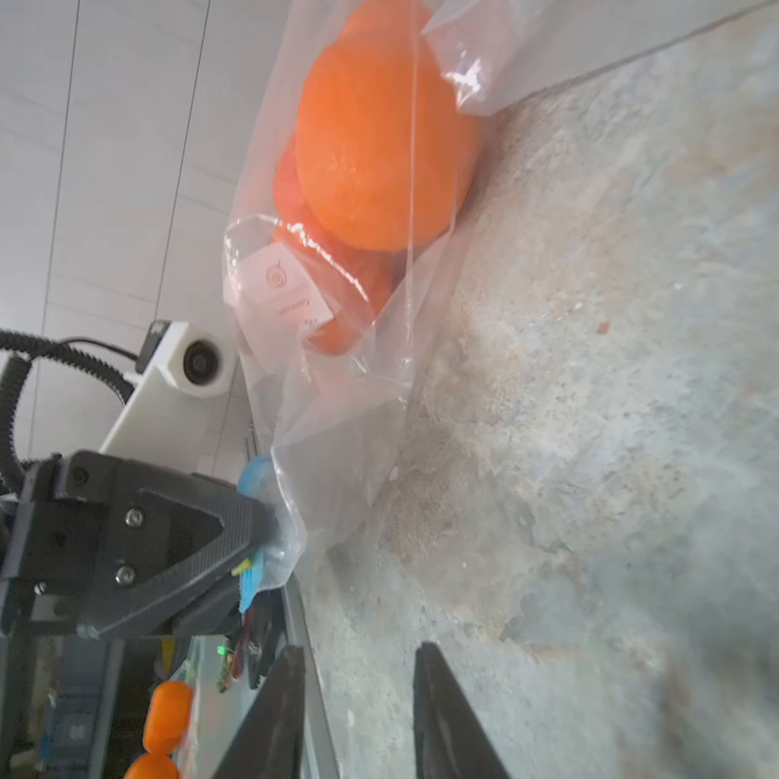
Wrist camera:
pointing at the orange at 387,147: required horizontal and vertical move
I need it in cm.
right: 0.8 / up: 9.5

How much does the wrist need to advance for the fingertips to be even with the orange at 387,147? I need it in cm.
13.2

